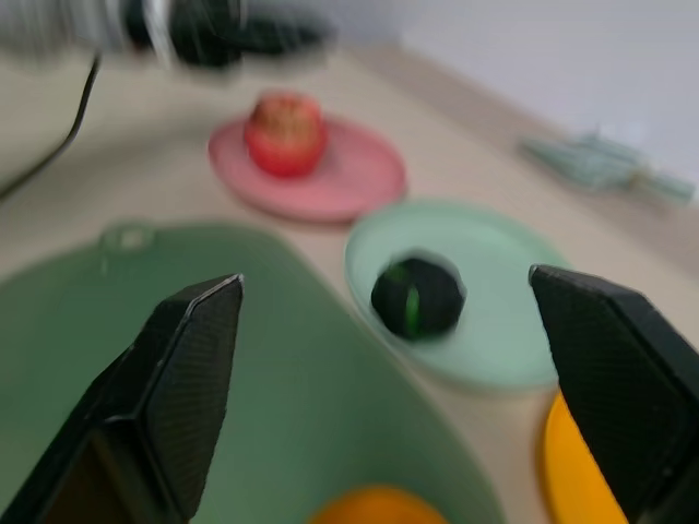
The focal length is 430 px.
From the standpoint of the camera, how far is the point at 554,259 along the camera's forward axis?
14.51 inches

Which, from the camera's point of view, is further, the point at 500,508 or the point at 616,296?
the point at 500,508

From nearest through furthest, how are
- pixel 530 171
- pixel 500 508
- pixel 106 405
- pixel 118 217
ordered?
pixel 106 405, pixel 500 508, pixel 118 217, pixel 530 171

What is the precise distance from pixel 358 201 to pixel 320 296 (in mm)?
130

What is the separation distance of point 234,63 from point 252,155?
3.87 inches

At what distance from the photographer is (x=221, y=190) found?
38.1 centimetres

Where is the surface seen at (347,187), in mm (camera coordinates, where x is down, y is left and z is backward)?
(-72, -4, -421)

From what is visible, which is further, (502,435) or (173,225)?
(173,225)

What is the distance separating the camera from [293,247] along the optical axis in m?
0.34

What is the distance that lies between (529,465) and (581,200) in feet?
1.22

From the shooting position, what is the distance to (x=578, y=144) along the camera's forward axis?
605 mm

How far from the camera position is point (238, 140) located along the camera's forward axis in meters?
0.43

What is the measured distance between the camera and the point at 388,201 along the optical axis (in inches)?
16.09

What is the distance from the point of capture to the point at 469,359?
0.29 meters

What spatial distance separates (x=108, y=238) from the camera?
1.005ft

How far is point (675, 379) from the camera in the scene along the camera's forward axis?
5.9 cm

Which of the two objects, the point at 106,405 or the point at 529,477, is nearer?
the point at 106,405

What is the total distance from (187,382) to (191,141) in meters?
0.41

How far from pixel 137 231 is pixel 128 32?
13.9cm

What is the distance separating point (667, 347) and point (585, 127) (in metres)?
0.69

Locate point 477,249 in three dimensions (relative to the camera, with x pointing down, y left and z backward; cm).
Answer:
(-1.0, -11.9, -38.3)

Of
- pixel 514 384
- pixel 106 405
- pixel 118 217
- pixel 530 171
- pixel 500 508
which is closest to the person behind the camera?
pixel 106 405

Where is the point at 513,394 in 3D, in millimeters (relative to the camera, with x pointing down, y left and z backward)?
(86, -109, -275)
